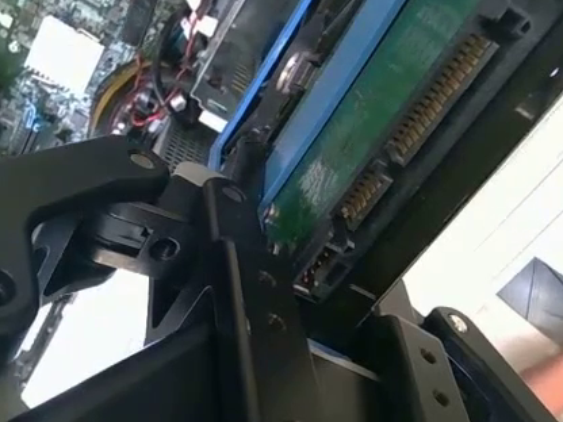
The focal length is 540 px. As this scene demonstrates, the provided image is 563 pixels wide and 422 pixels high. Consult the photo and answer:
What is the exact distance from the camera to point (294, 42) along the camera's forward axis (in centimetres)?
16.4

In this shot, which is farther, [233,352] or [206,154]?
[206,154]

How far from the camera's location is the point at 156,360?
7.5 centimetres

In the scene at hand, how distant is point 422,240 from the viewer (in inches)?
4.04

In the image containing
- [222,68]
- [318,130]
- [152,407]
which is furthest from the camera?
[222,68]

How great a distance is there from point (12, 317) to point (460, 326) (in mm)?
91

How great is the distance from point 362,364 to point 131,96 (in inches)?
11.21

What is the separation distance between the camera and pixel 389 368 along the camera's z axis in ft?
0.32

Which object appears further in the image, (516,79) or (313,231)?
(313,231)

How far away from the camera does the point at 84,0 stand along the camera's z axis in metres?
0.36

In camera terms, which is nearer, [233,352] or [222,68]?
[233,352]

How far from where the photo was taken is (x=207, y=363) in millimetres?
79

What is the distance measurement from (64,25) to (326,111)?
316 mm

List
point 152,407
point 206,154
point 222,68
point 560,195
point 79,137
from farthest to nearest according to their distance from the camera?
1. point 560,195
2. point 79,137
3. point 206,154
4. point 222,68
5. point 152,407

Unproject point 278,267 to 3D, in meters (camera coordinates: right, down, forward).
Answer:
(-0.001, 0.010, 0.097)

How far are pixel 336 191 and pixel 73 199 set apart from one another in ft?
0.16

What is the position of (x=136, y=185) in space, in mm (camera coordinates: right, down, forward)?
(-29, -5, 105)

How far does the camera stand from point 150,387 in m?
0.07

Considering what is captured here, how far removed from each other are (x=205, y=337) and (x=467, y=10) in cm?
6.8

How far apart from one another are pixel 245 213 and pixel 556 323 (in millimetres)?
819

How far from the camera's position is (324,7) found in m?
0.16

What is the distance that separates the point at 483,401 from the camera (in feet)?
0.35

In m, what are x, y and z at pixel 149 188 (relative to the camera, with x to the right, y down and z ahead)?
(-0.027, -0.005, 0.108)
